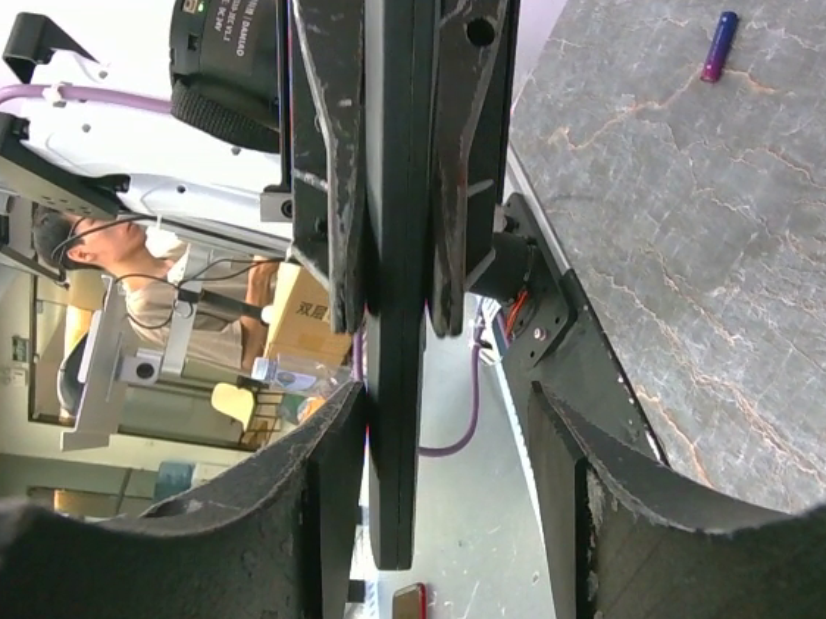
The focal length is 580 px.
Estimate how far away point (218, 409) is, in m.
5.67
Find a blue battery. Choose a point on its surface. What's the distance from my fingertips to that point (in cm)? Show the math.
Where the fingertips would meet: at (445, 392), depth ≈ 14.9 cm
Blue battery: at (716, 44), depth ≈ 36.7 cm
Forward = object depth − fingertip depth = 36.7 − 14.9 = 21.8 cm
Right of the fingertips ≈ 17.1 cm
Down from the fingertips ≈ -19.6 cm
Distance = √(forward² + right² + down²) = √(21.8² + 17.1² + (-19.6)²) = 33.9 cm
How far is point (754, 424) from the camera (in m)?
0.29
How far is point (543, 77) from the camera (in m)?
0.61
